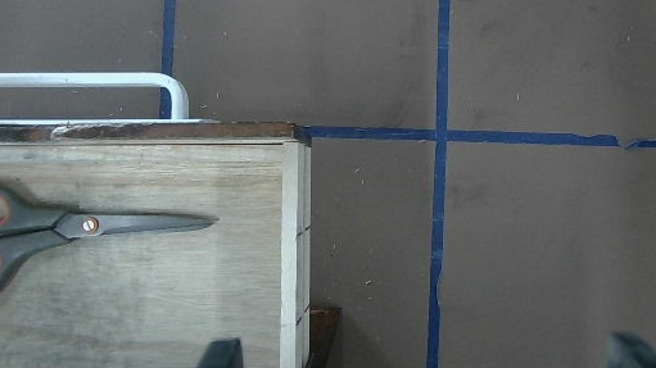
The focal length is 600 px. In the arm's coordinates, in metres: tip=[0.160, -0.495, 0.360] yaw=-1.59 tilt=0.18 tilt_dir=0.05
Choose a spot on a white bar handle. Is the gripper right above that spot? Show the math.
White bar handle: at (35, 78)
Spot straight below the gripper: (400, 233)
Offset right in the image: about -0.229 m
Offset up in the image: about 0.114 m
Image right, in the arm's axes = (cos(yaw), sin(yaw)) = (cos(-1.59), sin(-1.59)) = (-0.019, -1.000)
Image up, in the arm's axes = (-sin(yaw), cos(yaw)) = (1.000, -0.019)
Move = offset right * image right + offset up * image up = -0.229 * (-0.019, -1.000) + 0.114 * (1.000, -0.019) = (0.118, 0.227) m
Target = tip + move = (0.160, -0.495) + (0.118, 0.227) = (0.278, -0.268) m
Distance to move = sqrt(0.118^2 + 0.227^2) = 0.256 m
Lined up (within 0.02 m)? 0.256 >= 0.02, so no
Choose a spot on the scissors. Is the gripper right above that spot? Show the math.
Scissors: at (7, 228)
Spot straight below the gripper: (400, 233)
Offset right in the image: about -0.261 m
Offset up in the image: about 0.018 m
Image right, in the arm's axes = (cos(yaw), sin(yaw)) = (cos(-1.59), sin(-1.59)) = (-0.019, -1.000)
Image up, in the arm's axes = (-sin(yaw), cos(yaw)) = (1.000, -0.019)
Move = offset right * image right + offset up * image up = -0.261 * (-0.019, -1.000) + 0.018 * (1.000, -0.019) = (0.023, 0.261) m
Target = tip + move = (0.160, -0.495) + (0.023, 0.261) = (0.183, -0.234) m
Distance to move = sqrt(0.023^2 + 0.261^2) = 0.262 m
Lined up (within 0.02 m)? 0.262 >= 0.02, so no
